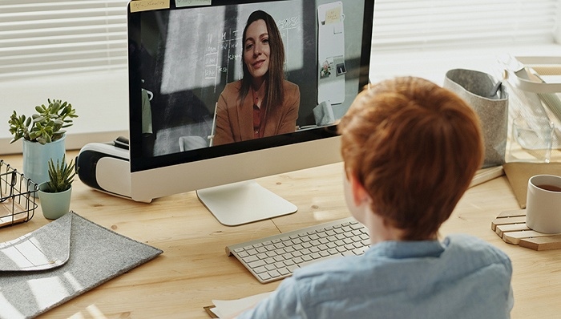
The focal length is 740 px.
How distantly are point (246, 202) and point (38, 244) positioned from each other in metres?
0.46

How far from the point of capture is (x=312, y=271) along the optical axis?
0.90 metres

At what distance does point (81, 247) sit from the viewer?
1.43 metres

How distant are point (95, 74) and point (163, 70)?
2.50 feet

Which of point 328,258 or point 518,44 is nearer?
point 328,258

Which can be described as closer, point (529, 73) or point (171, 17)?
point (171, 17)

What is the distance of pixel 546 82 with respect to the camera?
1881mm

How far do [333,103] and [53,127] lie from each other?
62 centimetres

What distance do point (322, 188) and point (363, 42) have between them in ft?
1.20

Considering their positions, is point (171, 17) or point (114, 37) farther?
point (114, 37)

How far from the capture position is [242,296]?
4.28 feet

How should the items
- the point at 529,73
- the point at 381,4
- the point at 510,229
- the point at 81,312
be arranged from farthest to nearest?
the point at 381,4 > the point at 529,73 > the point at 510,229 > the point at 81,312

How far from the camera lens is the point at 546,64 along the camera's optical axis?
2.01 metres

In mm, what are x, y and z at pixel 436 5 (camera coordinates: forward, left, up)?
(2326, -490, 485)

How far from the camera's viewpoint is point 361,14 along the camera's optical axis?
5.26 ft

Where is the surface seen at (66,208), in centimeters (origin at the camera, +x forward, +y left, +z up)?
(157, 46, -10)

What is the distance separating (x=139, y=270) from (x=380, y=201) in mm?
642

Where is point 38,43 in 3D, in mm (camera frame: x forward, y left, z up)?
(2006, 655, 314)

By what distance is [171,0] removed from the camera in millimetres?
1371

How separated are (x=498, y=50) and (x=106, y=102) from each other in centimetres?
127

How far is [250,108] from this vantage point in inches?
59.6

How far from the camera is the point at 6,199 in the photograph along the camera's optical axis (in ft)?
5.36

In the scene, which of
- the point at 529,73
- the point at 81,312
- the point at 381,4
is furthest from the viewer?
the point at 381,4
